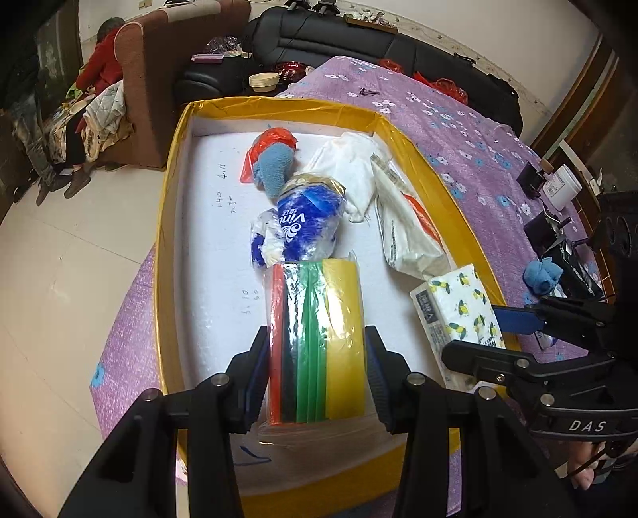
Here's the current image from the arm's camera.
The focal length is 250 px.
<question>Please report how much more distance separates the camera from the white cloth at (x=354, y=167) than from pixel (x=512, y=313). In inches, please.</question>
<answer>3.3 in</answer>
<question>Am I right that the yellow-rimmed white box at (x=170, y=223) is closer to the camera than the red bag at (x=277, y=138), or not?</question>
<answer>Yep</answer>
<question>Is pixel (x=123, y=365) more than 2 in from where the picture was taken?</question>
<answer>Yep</answer>
<question>I need to know if the blue-and-white tissue roll at (x=307, y=223) is closer than 10 in to the camera.</question>
<answer>Yep</answer>
<question>Quick one: depth of pixel (x=142, y=379) (inches)?</question>
<answer>4.4 in</answer>
